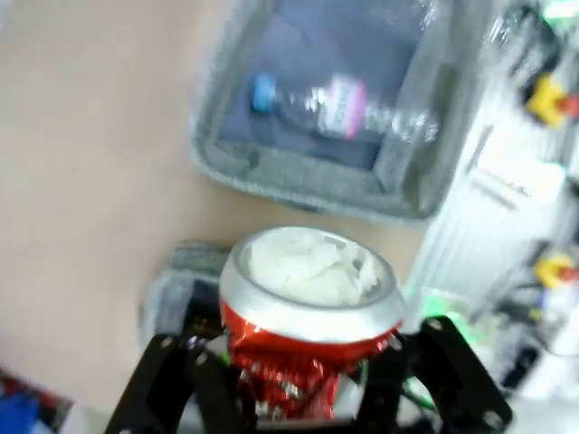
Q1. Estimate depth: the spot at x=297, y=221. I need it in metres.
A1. 0.352 metres.

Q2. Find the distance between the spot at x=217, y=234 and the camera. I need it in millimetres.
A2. 344 millimetres.

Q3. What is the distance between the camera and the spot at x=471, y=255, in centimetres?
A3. 55.7 centimetres.

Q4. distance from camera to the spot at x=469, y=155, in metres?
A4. 0.501 metres.

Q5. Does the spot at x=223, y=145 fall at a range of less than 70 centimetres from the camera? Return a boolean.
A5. True

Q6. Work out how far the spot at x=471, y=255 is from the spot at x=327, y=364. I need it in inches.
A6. 22.4 inches.

